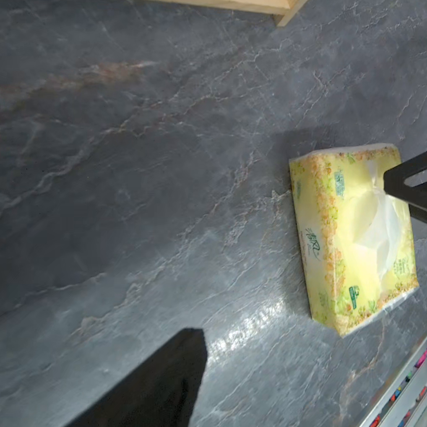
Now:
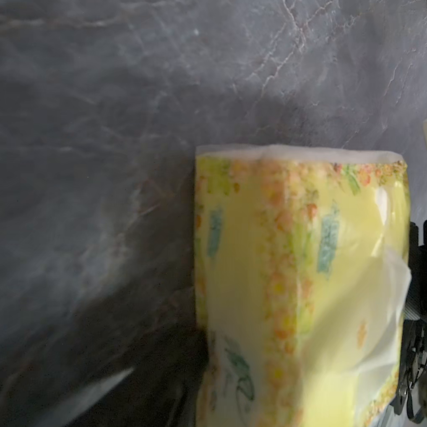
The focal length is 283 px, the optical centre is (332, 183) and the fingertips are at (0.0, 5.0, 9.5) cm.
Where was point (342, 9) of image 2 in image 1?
[353, 70]
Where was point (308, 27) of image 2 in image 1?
[330, 84]
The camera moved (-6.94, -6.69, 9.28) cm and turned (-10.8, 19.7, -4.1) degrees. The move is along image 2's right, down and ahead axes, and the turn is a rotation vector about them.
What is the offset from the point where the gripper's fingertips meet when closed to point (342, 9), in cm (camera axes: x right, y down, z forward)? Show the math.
Match in image 1: (353, 70)
Lens distortion: small
Corrected for the turn = (353, 70) rotated by (10.8, -19.7, 4.1) degrees = (262, -5)
Parallax in x = 262 - 342 = -80 px
Pixels from centre = 262 - 332 = -70 px
Depth = (focal length × move right - pixels from centre × move ahead) / parallax = (283 × (-6.94) - (-70) × 9.28) / (-80) = (-1964.02 - (-649.6)) / (-80) = -1314.42 / (-80) = 16.4 cm
Right of the camera ≈ 0.6 cm
Down from the camera ≈ -9.4 cm
From the fingertips = (right, down, depth) - fingertips = (0.6, -9.4, 16.4) - (0.0, 5.0, 9.5) = (0.6, -14.4, 6.9) cm
Would the fingertips close on that exact spot? no
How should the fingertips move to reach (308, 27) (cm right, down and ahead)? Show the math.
Match in image 1: (330, 84)
Lens distortion: small
Corrected for the turn = (330, 84) rotated by (10.8, -19.7, 4.1) degrees = (234, 6)
Parallax in x = 234 - 308 = -74 px
Pixels from centre = 234 - 332 = -98 px
Depth = (focal length × move right - pixels from centre × move ahead) / parallax = (283 × (-6.94) - (-98) × 9.28) / (-74) = (-1964.02 - (-909.44)) / (-74) = -1054.58 / (-74) = 14.3 cm
Right of the camera ≈ -1.2 cm
Down from the camera ≈ -7.4 cm
From the fingertips = (right, down, depth) - fingertips = (-1.2, -7.4, 14.3) - (0.0, 5.0, 9.5) = (-1.2, -12.4, 4.8) cm
Would the fingertips close on that exact spot? no
